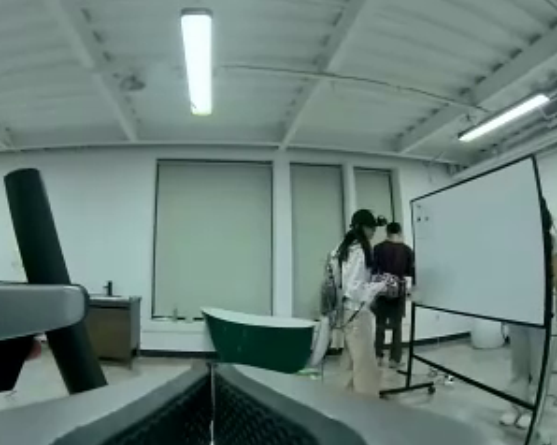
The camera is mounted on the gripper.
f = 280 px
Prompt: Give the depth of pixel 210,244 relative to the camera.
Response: 381 centimeters.

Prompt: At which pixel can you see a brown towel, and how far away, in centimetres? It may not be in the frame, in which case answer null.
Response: null

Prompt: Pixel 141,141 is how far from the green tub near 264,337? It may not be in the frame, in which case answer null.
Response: 303 centimeters.

